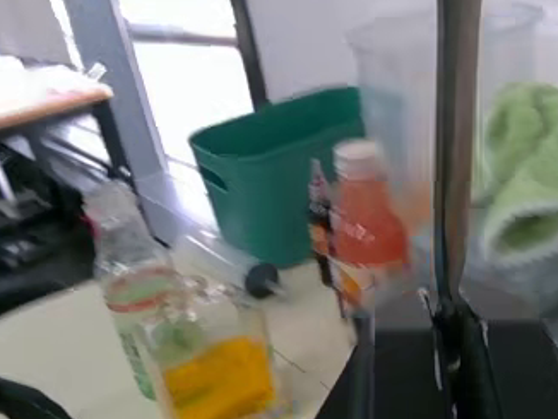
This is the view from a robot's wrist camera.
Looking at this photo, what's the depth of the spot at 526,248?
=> ~43.2 centimeters
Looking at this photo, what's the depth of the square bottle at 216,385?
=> ~50.4 centimeters
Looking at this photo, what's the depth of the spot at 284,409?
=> ~54.2 centimeters
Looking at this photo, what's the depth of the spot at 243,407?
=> ~51.8 centimeters
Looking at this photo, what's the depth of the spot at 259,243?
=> ~77.3 centimeters
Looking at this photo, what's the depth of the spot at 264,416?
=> ~53.0 centimeters
